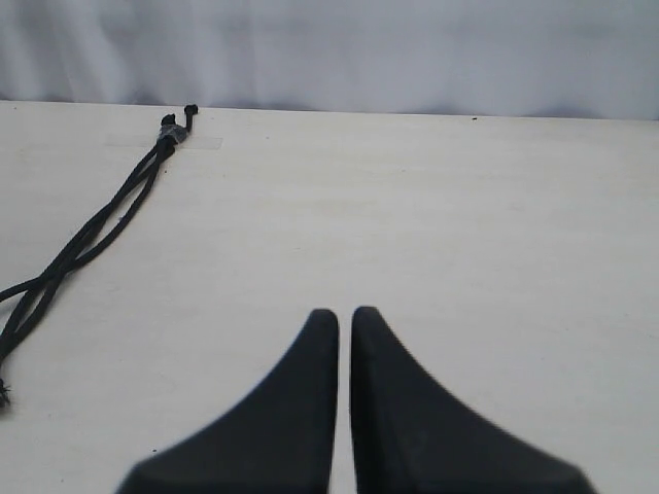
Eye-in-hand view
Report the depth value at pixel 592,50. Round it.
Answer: 63 cm
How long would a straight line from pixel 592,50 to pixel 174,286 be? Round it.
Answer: 56 cm
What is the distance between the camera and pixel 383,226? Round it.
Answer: 47 cm
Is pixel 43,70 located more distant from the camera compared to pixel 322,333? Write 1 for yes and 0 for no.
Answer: 1
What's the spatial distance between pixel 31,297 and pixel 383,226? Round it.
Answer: 29 cm
